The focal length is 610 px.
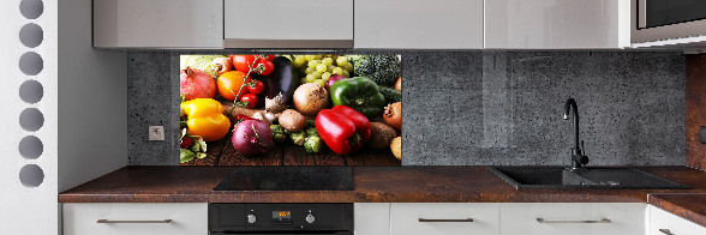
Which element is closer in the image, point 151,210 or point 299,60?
point 151,210

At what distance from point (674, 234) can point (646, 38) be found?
0.71 meters

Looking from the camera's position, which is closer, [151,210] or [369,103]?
[151,210]

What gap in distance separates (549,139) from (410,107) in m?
0.62

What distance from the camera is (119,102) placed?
255 cm

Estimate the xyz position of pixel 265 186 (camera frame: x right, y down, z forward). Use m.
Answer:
(-0.30, 0.24, 2.11)

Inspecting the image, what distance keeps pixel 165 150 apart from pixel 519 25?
1.57m

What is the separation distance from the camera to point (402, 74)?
2.63m

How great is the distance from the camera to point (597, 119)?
263 centimetres

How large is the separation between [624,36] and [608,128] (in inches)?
21.0

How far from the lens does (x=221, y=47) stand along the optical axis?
2.25 metres

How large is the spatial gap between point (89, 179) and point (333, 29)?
106cm

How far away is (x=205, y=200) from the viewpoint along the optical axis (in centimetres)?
198

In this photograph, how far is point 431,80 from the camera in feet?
8.62

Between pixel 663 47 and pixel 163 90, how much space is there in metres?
2.04

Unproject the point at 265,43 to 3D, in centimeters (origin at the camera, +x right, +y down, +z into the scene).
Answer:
(-32, -27, 222)

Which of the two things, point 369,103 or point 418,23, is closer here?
point 418,23

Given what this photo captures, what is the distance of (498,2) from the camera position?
7.36 ft

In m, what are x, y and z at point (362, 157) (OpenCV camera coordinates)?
(0.04, 0.18, 2.64)

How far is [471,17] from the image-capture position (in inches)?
88.3

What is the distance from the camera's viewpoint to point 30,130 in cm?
205
